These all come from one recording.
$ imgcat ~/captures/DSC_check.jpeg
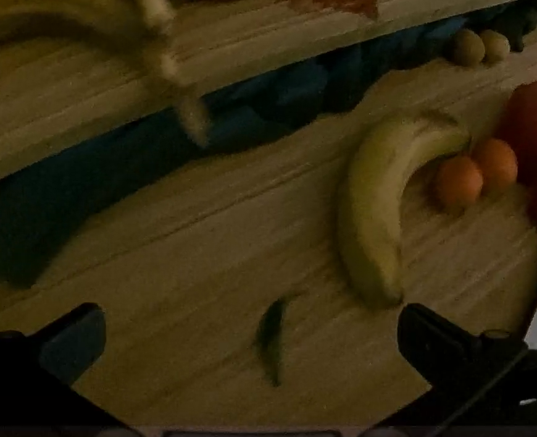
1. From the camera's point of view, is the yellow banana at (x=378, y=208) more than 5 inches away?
Yep.
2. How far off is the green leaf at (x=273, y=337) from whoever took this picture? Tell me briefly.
I'd estimate 8.1 inches.
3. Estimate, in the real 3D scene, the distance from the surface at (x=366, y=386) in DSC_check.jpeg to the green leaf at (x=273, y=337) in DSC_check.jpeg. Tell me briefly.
1.9 inches or so.
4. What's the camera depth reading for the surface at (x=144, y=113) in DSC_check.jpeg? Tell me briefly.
Approximately 7.2 inches.
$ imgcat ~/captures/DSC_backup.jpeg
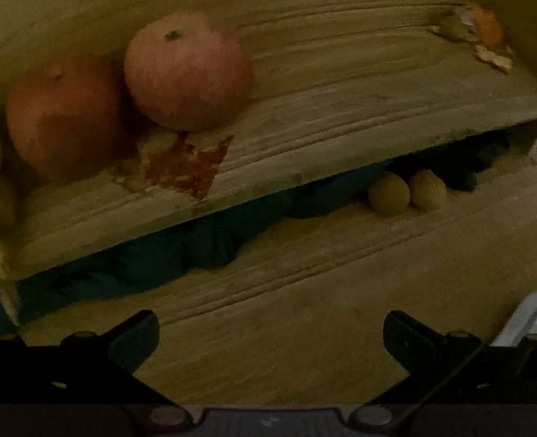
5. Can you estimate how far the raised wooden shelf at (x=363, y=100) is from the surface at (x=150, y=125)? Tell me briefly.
~4.8 inches
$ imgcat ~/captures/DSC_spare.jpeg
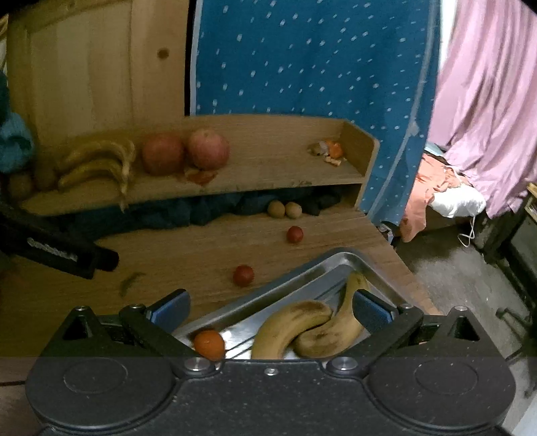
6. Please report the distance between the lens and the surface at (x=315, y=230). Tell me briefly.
I'd say 15.5 inches.
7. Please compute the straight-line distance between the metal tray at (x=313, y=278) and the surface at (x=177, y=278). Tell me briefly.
They're about 6.9 inches apart.
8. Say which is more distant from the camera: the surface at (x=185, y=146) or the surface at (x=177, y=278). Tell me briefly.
The more distant is the surface at (x=185, y=146).
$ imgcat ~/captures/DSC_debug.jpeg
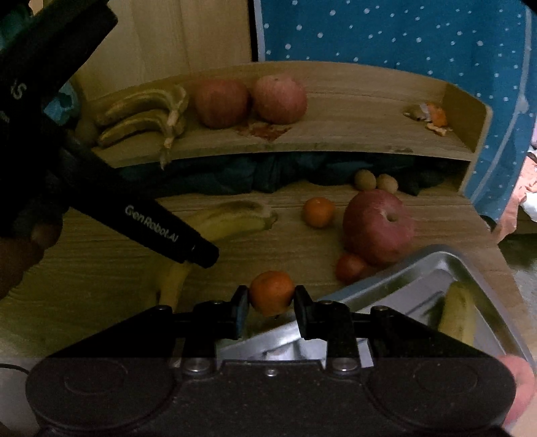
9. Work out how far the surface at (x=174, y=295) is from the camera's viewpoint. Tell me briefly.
6.5 inches from the camera.
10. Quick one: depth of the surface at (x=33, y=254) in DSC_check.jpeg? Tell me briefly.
It's 7.5 inches away.
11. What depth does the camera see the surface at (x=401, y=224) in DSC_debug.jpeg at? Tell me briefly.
The surface at (x=401, y=224) in DSC_debug.jpeg sits about 7.6 inches away.
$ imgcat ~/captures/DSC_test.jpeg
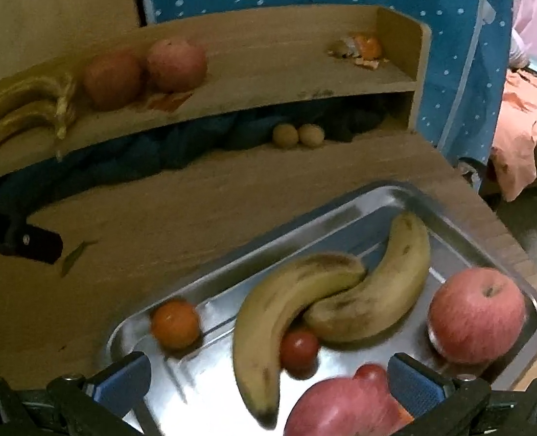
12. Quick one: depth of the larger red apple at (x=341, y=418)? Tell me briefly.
The larger red apple at (x=341, y=418) sits about 5.9 inches away.
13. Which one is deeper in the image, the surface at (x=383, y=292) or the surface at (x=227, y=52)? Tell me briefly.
I'd go with the surface at (x=227, y=52).
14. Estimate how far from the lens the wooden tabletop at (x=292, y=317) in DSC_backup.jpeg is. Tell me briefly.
Estimated at 7.8 inches.
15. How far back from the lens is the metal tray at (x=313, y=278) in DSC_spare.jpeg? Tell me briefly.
Somewhere near 12.5 inches.
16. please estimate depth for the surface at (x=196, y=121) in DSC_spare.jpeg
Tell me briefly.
It's 14.4 inches away.
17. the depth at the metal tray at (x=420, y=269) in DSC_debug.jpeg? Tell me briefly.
The metal tray at (x=420, y=269) in DSC_debug.jpeg sits about 8.0 inches away.
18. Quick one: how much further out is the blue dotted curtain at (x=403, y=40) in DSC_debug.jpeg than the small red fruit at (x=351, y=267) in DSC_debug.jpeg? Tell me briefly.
It's 1.4 inches deeper.
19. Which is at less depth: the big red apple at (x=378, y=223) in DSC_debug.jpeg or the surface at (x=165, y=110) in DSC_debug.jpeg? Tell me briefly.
It looks like the big red apple at (x=378, y=223) in DSC_debug.jpeg is nearer.
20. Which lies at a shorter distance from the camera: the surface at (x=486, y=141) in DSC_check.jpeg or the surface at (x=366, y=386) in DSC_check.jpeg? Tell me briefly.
Going with the surface at (x=366, y=386) in DSC_check.jpeg.
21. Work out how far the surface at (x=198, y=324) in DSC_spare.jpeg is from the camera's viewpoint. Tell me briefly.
The camera is 9.7 inches from the surface at (x=198, y=324) in DSC_spare.jpeg.
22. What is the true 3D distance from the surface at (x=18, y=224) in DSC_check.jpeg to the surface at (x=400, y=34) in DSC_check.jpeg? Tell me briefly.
Estimated: 9.0 inches.
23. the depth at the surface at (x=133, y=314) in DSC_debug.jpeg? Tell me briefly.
I'd say 7.8 inches.
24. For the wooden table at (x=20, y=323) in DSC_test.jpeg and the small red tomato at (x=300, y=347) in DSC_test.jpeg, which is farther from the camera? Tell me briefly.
The wooden table is farther.
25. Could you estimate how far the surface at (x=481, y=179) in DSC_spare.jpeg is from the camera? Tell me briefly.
56.8 inches from the camera.
